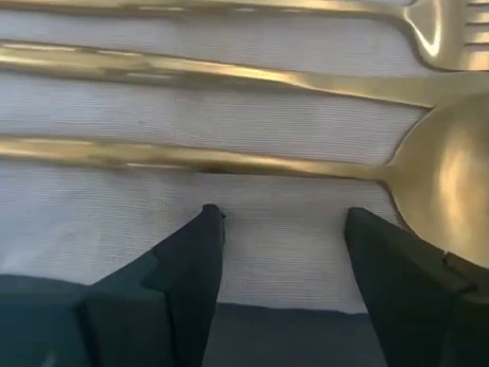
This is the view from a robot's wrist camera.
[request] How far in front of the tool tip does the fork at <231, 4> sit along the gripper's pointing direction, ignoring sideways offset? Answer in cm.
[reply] Along the gripper's pointing direction, the fork at <231, 4> lies ahead of the fingertips by 1.8 centimetres.
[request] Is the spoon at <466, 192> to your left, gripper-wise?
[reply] No.
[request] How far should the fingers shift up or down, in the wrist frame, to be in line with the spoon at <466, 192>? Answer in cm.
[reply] In the gripper's frame, the spoon at <466, 192> sits relative to its pointing line, up or down, at 1.5 centimetres up.
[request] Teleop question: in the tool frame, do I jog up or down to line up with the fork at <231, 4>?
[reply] To aim directly at the fork at <231, 4>, the end effector must shift, in its own frame, up.
